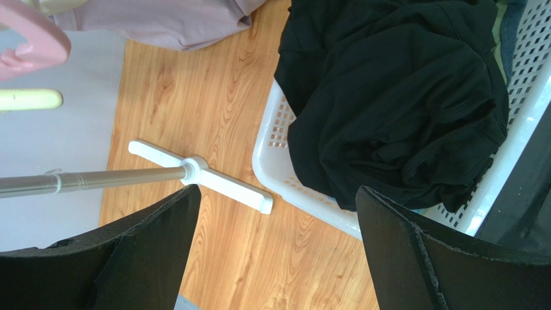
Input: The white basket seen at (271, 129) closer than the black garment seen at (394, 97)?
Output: No.
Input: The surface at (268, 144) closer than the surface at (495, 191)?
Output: No.
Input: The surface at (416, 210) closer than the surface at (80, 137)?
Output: Yes.
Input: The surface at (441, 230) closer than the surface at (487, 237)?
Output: Yes.
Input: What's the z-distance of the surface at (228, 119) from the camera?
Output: 52.5 centimeters.
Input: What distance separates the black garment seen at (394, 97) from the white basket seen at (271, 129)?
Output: 16.9 centimeters.
